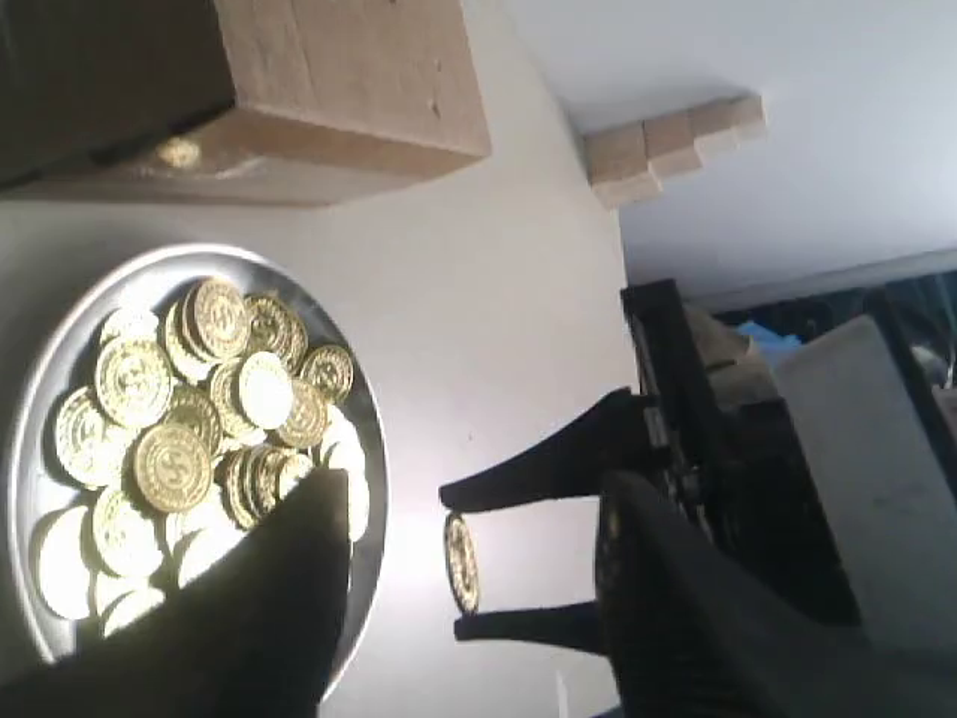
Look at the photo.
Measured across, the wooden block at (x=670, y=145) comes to 61 millimetres.
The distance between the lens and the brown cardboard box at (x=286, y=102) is 213 millimetres.
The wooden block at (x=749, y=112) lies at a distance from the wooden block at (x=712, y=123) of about 46 millimetres.
